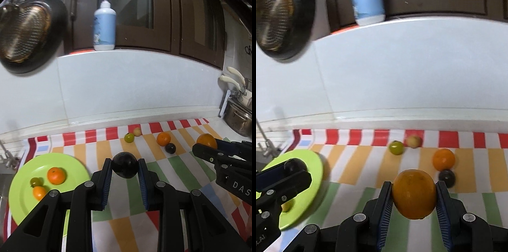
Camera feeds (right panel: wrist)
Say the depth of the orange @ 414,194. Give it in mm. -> 98
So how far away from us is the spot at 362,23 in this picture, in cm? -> 29.5
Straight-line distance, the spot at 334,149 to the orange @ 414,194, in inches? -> 12.8
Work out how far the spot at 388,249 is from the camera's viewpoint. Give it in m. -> 0.179
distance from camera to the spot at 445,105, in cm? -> 33.2
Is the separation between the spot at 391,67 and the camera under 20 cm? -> no
